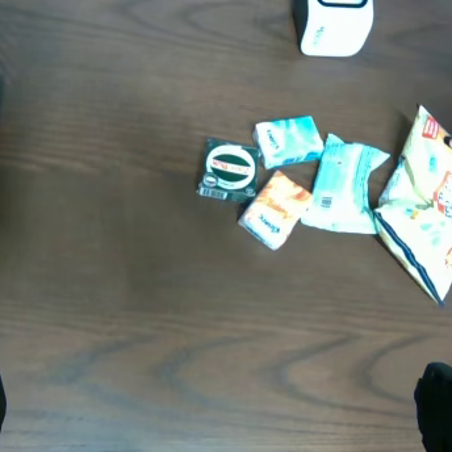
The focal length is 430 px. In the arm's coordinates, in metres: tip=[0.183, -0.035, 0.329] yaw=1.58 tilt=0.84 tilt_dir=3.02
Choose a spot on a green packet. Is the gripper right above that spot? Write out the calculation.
Green packet: at (231, 163)
Spot straight below the gripper: (152, 399)
Offset right in the image ≈ 0.074 m
Offset up in the image ≈ 0.250 m
Image right, in the arm's axes = (cos(yaw), sin(yaw)) = (cos(1.58), sin(1.58)) = (-0.009, 1.000)
Image up, in the arm's axes = (-sin(yaw), cos(yaw)) = (-1.000, -0.009)
Move = offset right · image right + offset up · image up = 0.074 · (-0.009, 1.000) + 0.250 · (-1.000, -0.009) = (-0.251, 0.072) m
Target = tip + move = (0.183, -0.035) + (-0.251, 0.072) = (-0.068, 0.037) m
Distance to move = √((-0.251)² + 0.072²) = 0.261 m
Lined up (within 0.02 m)? 0.261 ≥ 0.02, so no
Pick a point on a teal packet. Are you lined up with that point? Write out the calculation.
Teal packet: at (289, 142)
Spot straight below the gripper: (152, 399)
Offset right in the image ≈ 0.142 m
Offset up in the image ≈ 0.281 m
Image right, in the arm's axes = (cos(yaw), sin(yaw)) = (cos(1.58), sin(1.58)) = (-0.009, 1.000)
Image up, in the arm's axes = (-sin(yaw), cos(yaw)) = (-1.000, -0.009)
Move = offset right · image right + offset up · image up = 0.142 · (-0.009, 1.000) + 0.281 · (-1.000, -0.009) = (-0.282, 0.139) m
Target = tip + move = (0.183, -0.035) + (-0.282, 0.139) = (-0.099, 0.104) m
Distance to move = √((-0.282)² + 0.139²) = 0.314 m
Lined up (within 0.02 m)? 0.314 ≥ 0.02, so no
